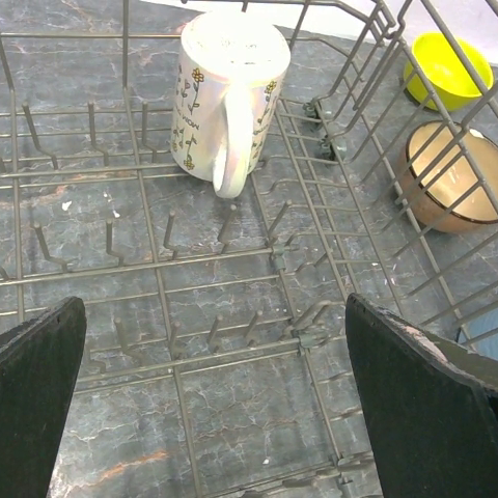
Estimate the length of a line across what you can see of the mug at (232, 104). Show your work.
Physical span ≈ 8.2 cm
Endpoints: (175, 87), (272, 116)
Span in pixels = √((272 − 175)² + (116 − 87)²) = 101 px
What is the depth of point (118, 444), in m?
0.343
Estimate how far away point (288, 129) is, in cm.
52.6
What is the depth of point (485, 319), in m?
0.434
